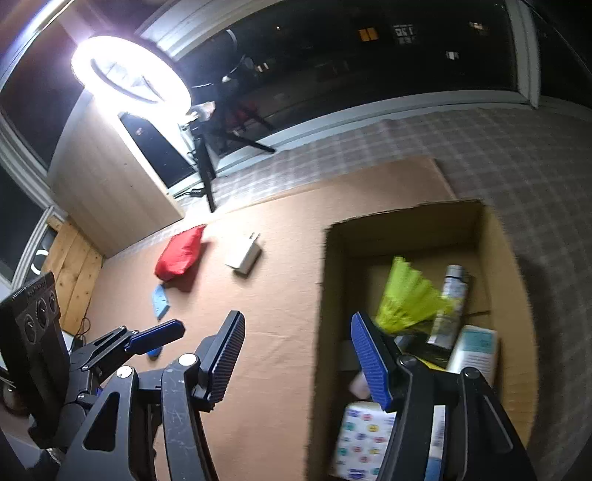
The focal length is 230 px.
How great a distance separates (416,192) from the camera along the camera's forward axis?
0.865ft

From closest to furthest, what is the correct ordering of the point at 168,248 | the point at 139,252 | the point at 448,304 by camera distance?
the point at 448,304, the point at 168,248, the point at 139,252

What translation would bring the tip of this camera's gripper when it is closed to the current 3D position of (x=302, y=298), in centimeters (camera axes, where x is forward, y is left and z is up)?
(13.2, -0.5, -1.3)

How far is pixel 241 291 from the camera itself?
12.03 inches

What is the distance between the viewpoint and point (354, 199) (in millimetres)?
303

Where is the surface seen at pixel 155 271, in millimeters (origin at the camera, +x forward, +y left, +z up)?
(376, 273, -29)

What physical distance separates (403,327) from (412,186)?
19.6 cm

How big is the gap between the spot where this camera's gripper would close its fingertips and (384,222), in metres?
0.127

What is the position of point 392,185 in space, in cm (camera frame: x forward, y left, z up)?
(28.6, -13.2, 9.7)

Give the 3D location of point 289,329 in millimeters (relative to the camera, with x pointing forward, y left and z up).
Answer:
(248, 9, -83)

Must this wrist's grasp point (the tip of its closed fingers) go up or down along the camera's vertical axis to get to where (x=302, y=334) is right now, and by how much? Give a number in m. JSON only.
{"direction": "down", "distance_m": 0.049}

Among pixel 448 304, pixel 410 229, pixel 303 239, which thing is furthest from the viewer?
pixel 303 239

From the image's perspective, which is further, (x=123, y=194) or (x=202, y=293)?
(x=123, y=194)

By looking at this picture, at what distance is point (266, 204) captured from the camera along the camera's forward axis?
38.0cm

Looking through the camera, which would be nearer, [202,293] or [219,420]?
[219,420]

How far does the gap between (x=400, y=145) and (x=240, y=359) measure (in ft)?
1.330

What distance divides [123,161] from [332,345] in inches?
22.26

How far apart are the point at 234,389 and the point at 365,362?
0.214m

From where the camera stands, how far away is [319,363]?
0.155m

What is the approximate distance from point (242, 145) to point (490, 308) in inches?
22.81

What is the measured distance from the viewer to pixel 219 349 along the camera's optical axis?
8.1cm

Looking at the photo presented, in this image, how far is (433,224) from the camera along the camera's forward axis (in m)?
0.189

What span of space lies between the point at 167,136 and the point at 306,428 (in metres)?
0.589

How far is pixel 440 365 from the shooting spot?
0.155 metres

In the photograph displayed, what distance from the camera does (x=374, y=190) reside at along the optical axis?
0.296m

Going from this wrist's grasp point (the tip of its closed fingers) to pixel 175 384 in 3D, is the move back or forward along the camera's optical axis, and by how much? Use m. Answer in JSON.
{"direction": "back", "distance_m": 0.072}

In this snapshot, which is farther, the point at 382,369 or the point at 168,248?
the point at 168,248
